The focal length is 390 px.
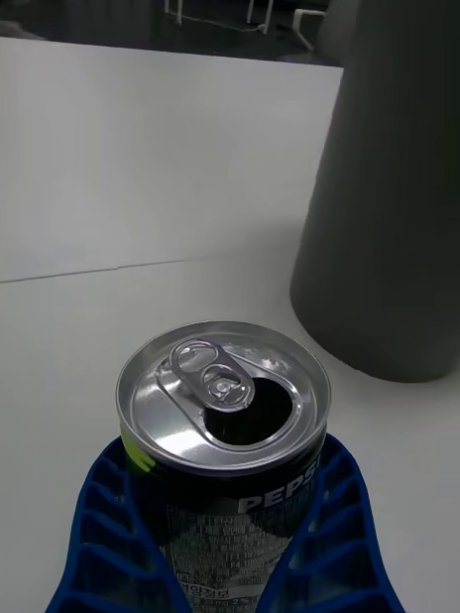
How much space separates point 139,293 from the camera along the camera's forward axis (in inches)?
12.25

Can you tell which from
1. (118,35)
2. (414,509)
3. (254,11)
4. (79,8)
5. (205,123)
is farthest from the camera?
(254,11)

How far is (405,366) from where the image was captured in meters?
0.28

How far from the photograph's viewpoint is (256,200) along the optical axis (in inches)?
17.20

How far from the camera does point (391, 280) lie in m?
0.23

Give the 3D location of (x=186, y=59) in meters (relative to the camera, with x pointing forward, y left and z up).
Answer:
(0.735, 0.082, 0.469)

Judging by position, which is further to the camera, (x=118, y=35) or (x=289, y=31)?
(x=289, y=31)

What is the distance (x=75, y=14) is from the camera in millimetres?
3284

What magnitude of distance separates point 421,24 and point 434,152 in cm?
5.2

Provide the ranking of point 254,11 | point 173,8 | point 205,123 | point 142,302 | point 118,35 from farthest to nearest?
point 254,11
point 173,8
point 118,35
point 205,123
point 142,302

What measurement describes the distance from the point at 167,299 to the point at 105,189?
0.545ft

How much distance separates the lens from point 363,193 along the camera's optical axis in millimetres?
218

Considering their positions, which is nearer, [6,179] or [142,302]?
[142,302]

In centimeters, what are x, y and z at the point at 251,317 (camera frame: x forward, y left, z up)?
(31.3, -1.7, -0.9)

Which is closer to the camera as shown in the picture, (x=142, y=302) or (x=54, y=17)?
(x=142, y=302)

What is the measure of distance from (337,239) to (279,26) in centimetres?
503.4

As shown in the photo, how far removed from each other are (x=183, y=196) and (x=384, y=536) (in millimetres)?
347

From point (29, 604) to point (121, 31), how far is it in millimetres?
3950

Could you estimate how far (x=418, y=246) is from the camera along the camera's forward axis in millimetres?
212

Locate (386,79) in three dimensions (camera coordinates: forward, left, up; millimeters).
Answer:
(184, -74, 107)

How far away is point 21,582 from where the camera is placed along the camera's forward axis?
173 millimetres

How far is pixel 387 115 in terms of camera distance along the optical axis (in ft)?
0.62

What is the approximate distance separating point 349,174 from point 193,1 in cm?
520.9
